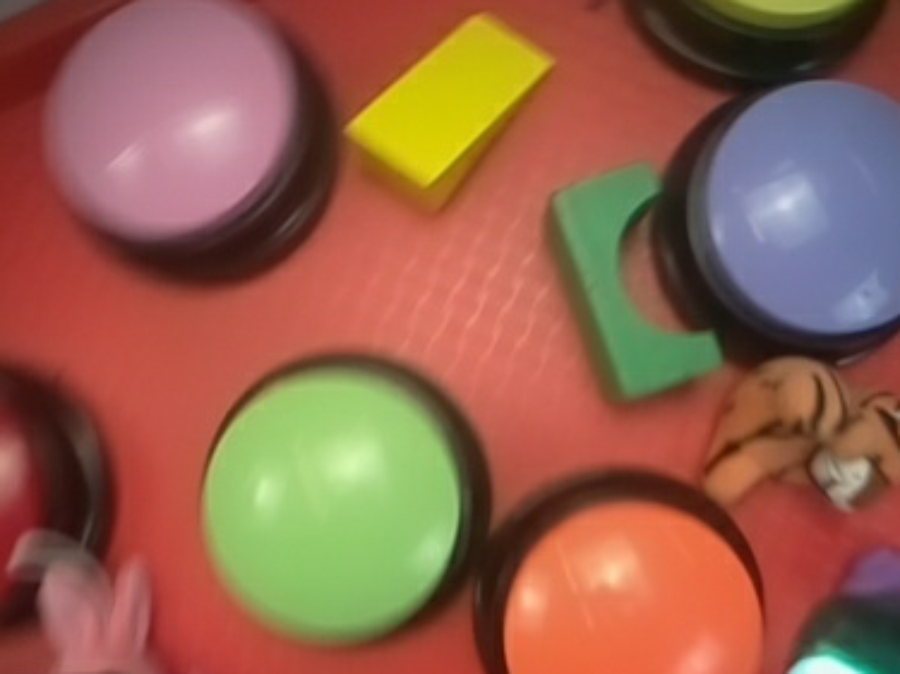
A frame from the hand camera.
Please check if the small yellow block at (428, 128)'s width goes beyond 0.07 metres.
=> no
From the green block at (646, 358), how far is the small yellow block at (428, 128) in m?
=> 0.092
